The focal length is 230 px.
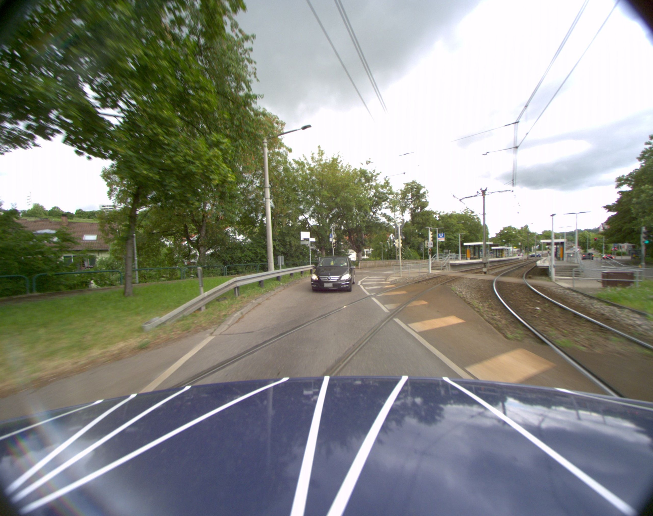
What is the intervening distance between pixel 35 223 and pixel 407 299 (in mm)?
43820

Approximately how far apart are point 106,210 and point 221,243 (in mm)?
7319

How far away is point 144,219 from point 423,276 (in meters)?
21.7

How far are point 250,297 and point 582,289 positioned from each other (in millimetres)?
15014

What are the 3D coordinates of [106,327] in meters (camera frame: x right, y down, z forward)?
(-4.94, 1.57, 5.19)

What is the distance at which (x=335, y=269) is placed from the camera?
1040 centimetres

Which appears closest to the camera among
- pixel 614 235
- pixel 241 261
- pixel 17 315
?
pixel 17 315

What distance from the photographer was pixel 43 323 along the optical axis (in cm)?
541

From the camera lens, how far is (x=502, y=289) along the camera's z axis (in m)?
11.6

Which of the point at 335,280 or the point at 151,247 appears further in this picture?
the point at 151,247

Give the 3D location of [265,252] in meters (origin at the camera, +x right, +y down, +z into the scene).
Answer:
(-5.41, -0.49, 20.37)

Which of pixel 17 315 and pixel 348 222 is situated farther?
pixel 348 222

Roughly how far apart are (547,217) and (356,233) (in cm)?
2232

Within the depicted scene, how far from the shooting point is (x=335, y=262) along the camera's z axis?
1282 cm

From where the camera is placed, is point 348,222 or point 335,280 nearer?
point 335,280

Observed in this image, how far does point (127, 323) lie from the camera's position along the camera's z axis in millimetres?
5512

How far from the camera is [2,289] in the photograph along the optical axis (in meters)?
9.17

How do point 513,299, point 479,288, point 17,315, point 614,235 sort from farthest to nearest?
point 614,235, point 479,288, point 513,299, point 17,315

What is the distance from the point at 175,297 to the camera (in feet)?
26.8

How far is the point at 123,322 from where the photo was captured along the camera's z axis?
552cm

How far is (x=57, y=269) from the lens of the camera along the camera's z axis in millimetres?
10286

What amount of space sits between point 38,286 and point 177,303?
8.41 m

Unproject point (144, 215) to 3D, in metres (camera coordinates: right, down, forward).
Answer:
(-13.85, -3.23, 17.71)
